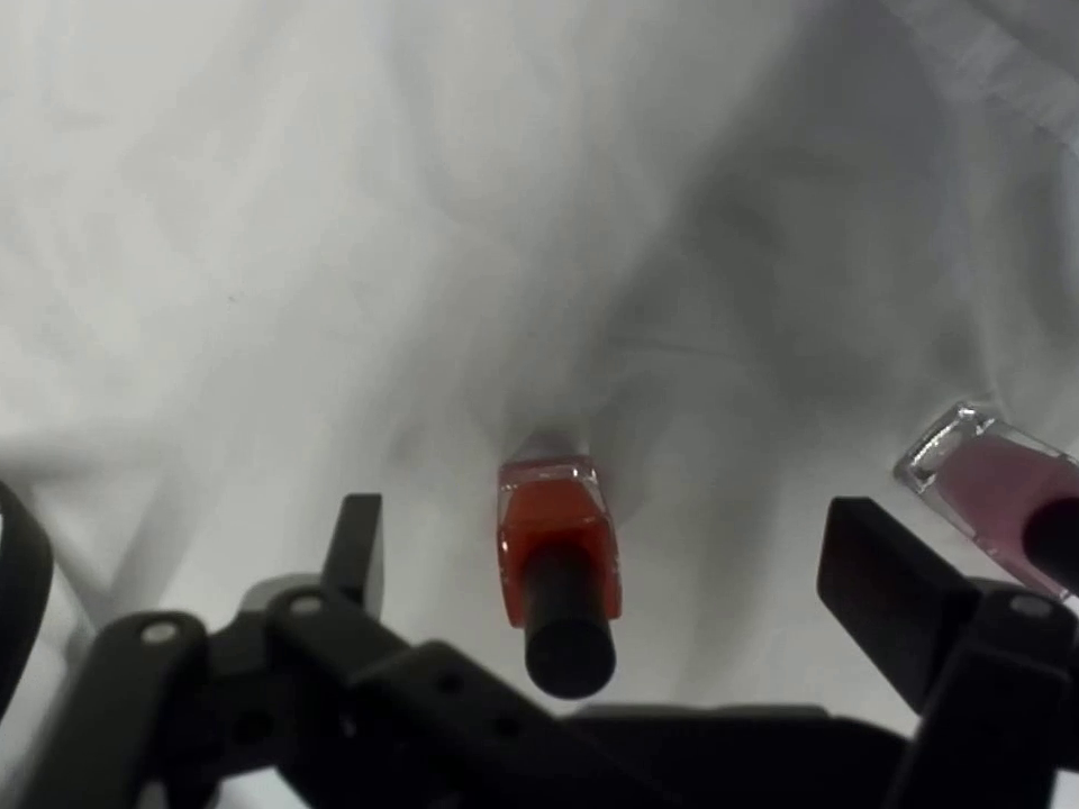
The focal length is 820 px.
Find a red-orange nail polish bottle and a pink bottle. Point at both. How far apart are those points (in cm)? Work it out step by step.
Red-orange nail polish bottle: pixel (558, 512), depth ~ 19.5 cm
Pink bottle: pixel (1008, 496), depth ~ 18.3 cm
Offset across the image ~ 9.9 cm
Depth offset = 19.5 - 18.3 = 1.2 cm
Distance = sqrt(offset across the image**2 + depth offset**2) = sqrt(9.9**2 + 1.2**2) = 10.0 cm
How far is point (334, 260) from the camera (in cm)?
21.7
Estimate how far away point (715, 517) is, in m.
0.228
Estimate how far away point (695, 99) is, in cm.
20.1
